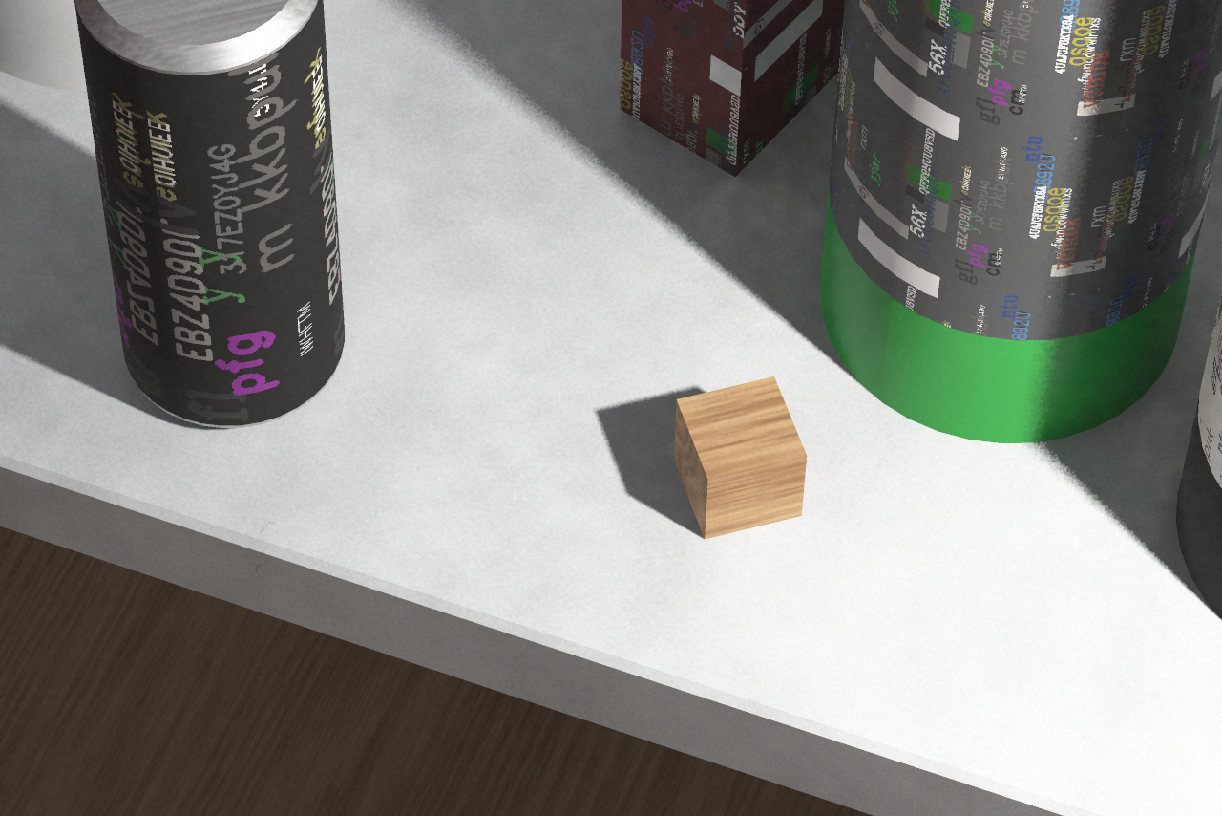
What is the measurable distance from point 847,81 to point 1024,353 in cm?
7.7

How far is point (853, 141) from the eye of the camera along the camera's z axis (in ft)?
2.953

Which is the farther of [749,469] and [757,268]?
[757,268]

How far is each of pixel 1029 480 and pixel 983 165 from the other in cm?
10.1

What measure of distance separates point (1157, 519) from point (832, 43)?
153mm

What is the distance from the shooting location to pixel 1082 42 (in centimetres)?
83.1

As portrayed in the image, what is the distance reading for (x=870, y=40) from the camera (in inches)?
34.20

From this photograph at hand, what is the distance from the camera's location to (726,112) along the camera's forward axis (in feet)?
3.202

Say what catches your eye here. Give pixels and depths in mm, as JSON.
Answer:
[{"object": "can", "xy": [218, 201], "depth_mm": 873}]

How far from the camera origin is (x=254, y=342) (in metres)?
0.915

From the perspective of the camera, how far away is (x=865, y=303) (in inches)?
36.68

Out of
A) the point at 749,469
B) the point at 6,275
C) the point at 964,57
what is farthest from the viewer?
the point at 6,275

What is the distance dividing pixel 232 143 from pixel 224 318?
60mm

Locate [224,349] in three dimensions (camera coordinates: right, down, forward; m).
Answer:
(-0.089, -0.013, 0.915)

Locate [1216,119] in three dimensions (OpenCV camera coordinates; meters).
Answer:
(0.135, -0.064, 0.887)

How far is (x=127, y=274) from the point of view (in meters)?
0.909

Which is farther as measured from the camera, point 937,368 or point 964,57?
point 937,368

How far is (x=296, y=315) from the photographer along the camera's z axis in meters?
0.916
